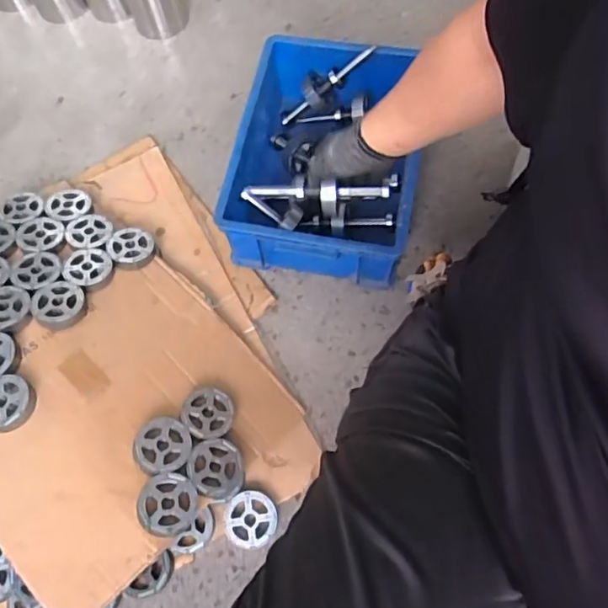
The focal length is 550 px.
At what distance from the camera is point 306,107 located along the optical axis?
1.059 meters

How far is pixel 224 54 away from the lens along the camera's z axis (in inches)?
46.55

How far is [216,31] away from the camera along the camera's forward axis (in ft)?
3.988

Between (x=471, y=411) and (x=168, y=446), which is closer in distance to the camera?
(x=471, y=411)

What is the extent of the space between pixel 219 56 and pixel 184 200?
14.47 inches

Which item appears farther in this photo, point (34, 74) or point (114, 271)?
point (34, 74)

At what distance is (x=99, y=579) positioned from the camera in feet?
2.278

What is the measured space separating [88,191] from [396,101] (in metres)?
0.667

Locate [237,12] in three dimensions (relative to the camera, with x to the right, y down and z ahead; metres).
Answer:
(-0.150, -0.653, 1.227)

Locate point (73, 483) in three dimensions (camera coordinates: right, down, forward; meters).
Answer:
(-0.307, 0.240, 0.732)

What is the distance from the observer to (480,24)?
45.5 cm

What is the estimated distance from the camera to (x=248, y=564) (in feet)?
2.622

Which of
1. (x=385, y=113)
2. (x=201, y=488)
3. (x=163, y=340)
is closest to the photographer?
(x=385, y=113)

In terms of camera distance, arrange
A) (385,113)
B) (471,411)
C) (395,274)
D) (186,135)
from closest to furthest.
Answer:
1. (471,411)
2. (385,113)
3. (395,274)
4. (186,135)

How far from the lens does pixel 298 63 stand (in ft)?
3.287

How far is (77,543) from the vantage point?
2.317 ft

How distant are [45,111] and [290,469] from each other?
89.7cm

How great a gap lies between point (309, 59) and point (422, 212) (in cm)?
34.8

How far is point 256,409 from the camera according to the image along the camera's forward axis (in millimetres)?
852

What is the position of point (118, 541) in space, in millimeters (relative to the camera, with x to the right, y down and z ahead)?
(-241, 308, 712)

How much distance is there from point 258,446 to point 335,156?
0.438 m

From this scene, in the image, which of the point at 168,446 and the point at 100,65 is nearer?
the point at 168,446

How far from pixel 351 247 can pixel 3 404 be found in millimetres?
549
